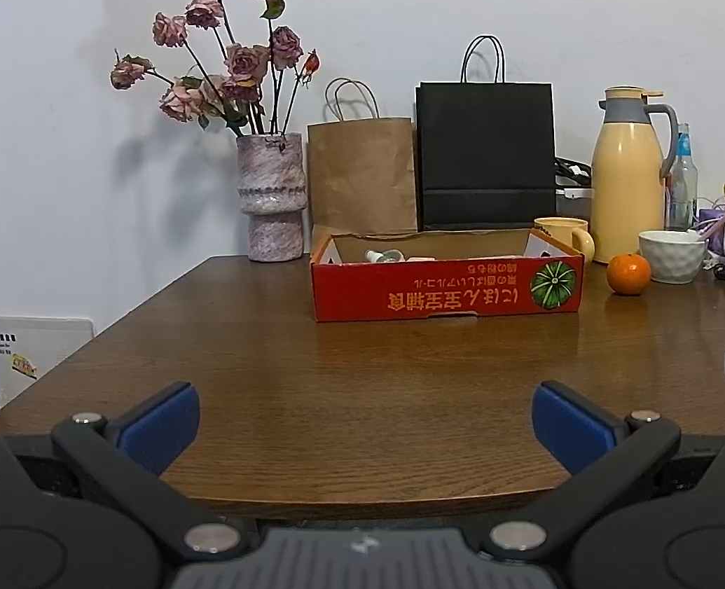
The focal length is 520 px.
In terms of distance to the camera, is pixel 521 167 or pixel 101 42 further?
pixel 101 42

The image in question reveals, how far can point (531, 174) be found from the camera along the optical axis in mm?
917

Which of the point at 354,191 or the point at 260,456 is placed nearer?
the point at 260,456

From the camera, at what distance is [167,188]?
42.21 inches

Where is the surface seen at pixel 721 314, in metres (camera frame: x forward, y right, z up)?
(0.558, 0.460, -0.033)

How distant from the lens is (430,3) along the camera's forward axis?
947 millimetres

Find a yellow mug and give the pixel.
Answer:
(565, 233)

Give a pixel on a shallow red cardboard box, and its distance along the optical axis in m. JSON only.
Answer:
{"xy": [446, 289], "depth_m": 0.607}

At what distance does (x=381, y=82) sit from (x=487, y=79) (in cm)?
21.9

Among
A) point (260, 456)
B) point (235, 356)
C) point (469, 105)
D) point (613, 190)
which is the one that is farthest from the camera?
point (469, 105)

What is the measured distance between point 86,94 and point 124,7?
21.8 cm

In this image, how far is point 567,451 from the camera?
0.119 meters

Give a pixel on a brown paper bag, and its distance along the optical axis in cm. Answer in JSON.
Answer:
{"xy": [362, 174], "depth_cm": 98.2}

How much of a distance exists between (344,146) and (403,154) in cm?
11.4

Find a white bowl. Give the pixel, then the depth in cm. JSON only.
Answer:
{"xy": [670, 255], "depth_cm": 68.4}

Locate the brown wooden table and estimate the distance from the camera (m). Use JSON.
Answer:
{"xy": [371, 379], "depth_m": 0.469}

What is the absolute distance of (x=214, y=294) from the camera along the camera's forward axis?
775mm

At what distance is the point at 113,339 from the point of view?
1.899 ft

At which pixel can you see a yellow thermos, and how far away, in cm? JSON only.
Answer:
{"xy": [630, 174], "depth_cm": 78.6}

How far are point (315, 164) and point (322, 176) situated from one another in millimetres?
30

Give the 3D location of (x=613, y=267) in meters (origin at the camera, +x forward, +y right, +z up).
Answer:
(0.670, 0.349, 0.034)

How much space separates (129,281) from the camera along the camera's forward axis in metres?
1.131

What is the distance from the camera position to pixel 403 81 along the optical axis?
0.993 meters
